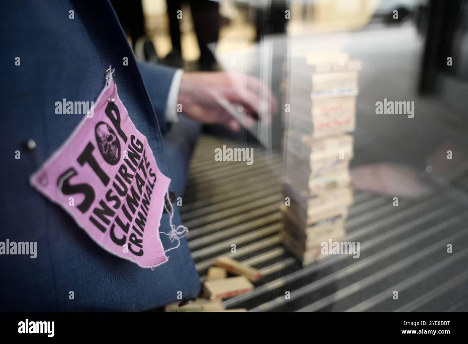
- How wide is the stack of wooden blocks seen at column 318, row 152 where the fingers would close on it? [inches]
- 3 inches
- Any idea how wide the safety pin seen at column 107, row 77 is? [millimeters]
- 7 millimeters
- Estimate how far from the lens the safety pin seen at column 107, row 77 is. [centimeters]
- 36 centimeters
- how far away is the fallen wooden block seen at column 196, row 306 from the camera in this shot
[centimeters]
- 50 centimeters
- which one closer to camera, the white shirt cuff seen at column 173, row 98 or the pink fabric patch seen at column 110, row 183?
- the pink fabric patch
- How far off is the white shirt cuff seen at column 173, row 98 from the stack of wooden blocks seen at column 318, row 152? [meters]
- 0.18 meters
